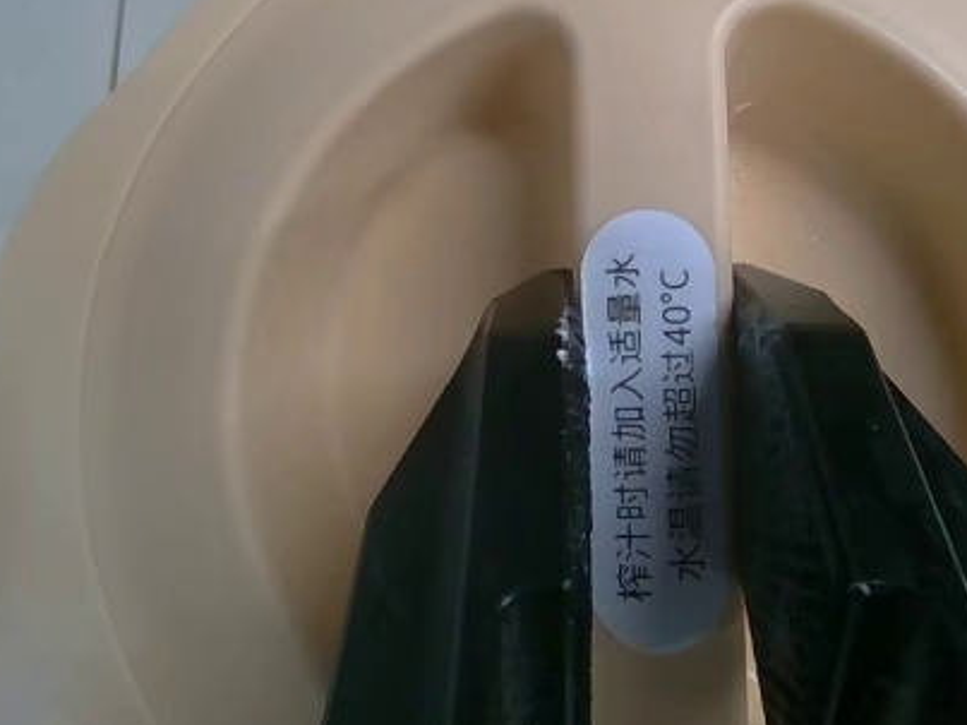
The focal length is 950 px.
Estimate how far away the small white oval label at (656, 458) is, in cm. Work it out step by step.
Actual size ≈ 4.1 cm
Edge pixels: (645, 209), (665, 651)
Size in pixels = sqrt((665 - 645)^2 + (651 - 209)^2) = 442 px
Depth = focal length * actual size / size in pixels = 950 * 4.1 / 442 = 8.8 cm
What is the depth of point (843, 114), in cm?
11.0
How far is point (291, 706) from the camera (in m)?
0.09
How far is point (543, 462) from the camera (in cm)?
6.6
